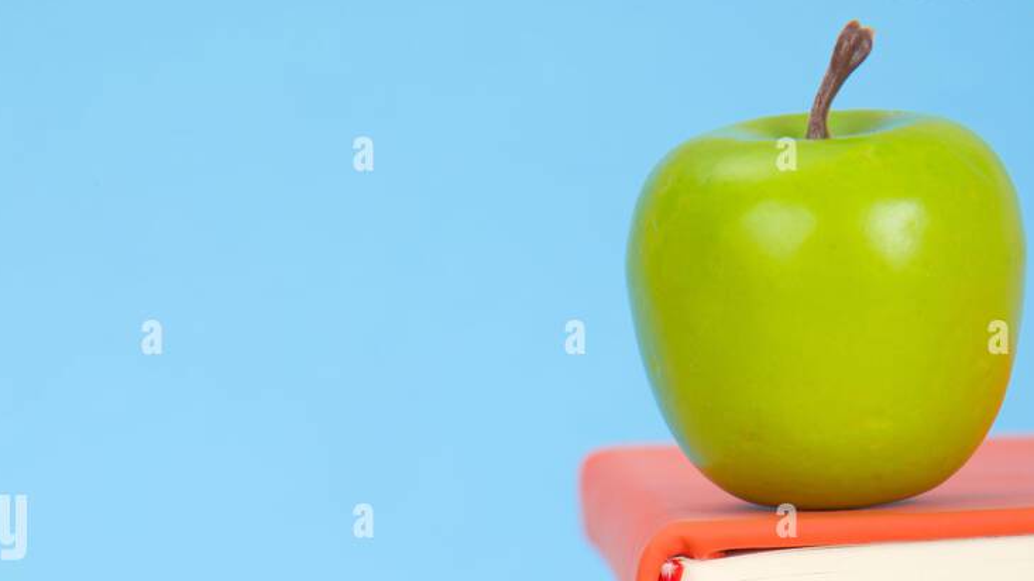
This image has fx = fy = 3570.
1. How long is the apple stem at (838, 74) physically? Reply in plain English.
Probably 2.3cm.
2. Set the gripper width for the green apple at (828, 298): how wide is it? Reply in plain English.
Around 7.0cm, I'd say.
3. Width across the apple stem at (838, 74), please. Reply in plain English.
Probably around 0.4cm.
